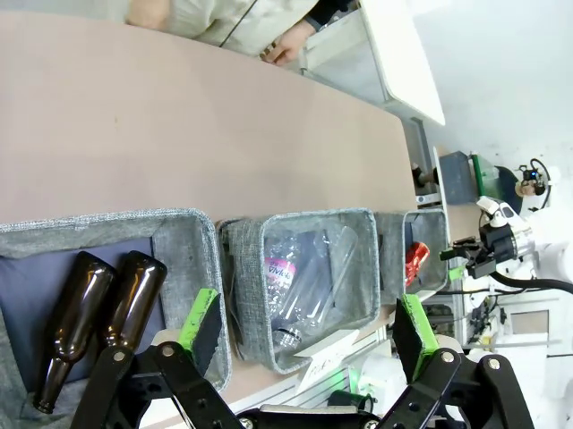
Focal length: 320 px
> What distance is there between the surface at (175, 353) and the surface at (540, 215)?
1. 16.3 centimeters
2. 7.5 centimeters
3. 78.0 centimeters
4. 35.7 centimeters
3
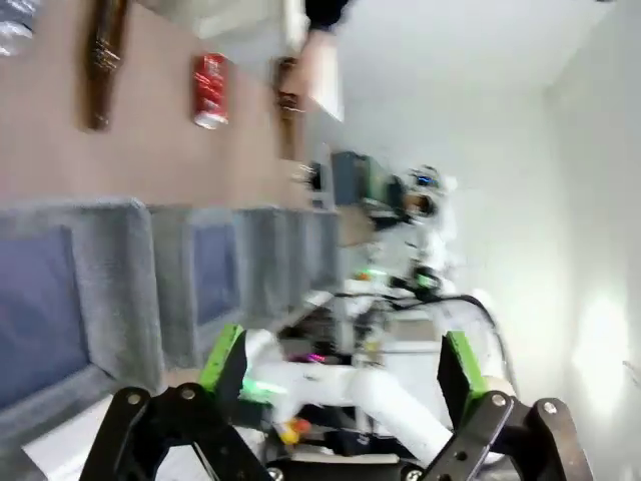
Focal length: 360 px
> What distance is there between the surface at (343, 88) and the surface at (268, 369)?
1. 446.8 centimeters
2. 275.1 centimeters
2
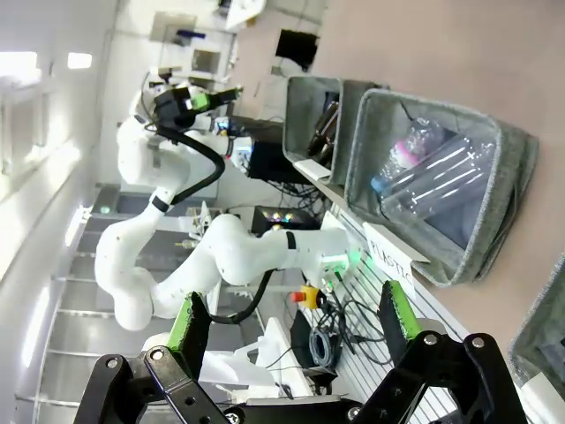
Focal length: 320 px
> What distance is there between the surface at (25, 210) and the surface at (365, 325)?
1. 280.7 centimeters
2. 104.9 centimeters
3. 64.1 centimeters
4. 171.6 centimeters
1
